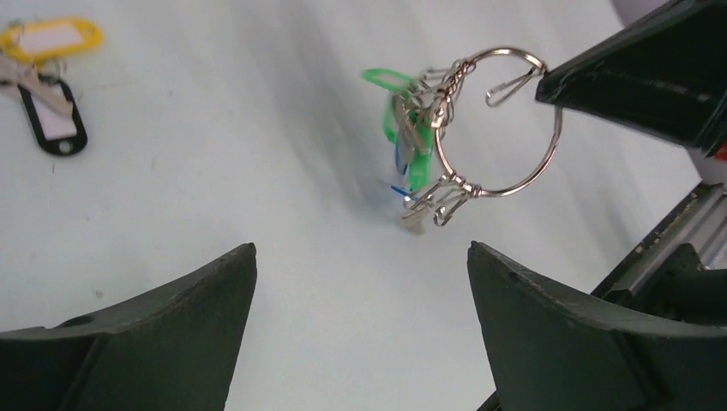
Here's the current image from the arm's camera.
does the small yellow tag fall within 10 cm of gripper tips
No.

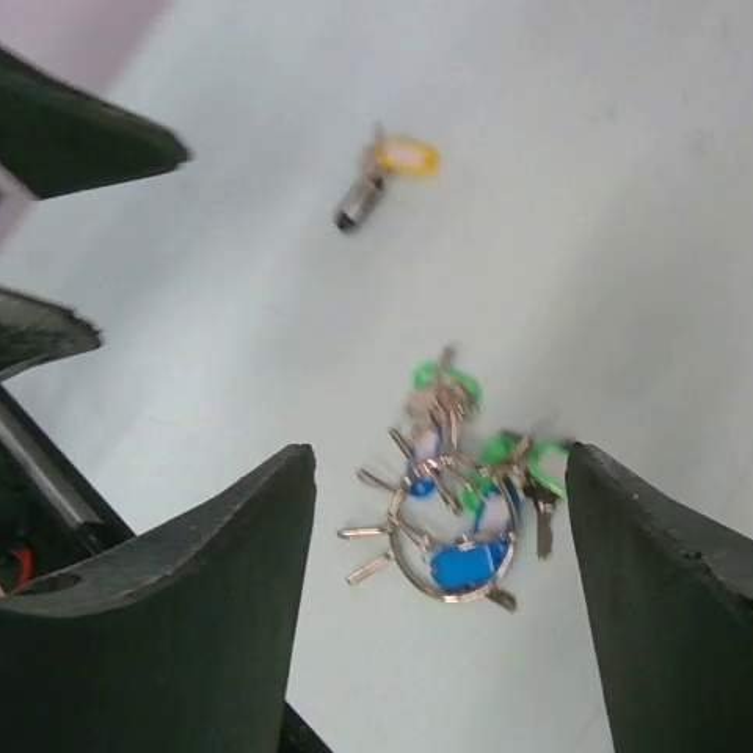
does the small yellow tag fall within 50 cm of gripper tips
Yes.

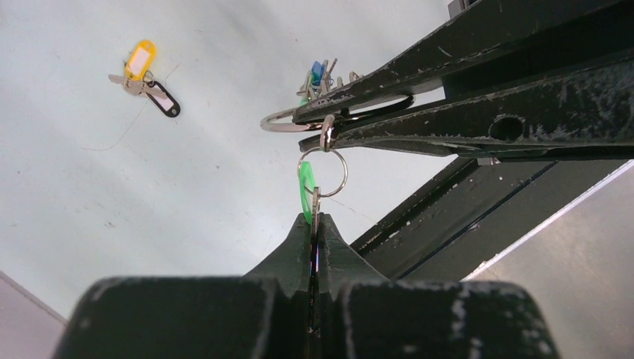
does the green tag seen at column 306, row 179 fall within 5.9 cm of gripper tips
Yes.

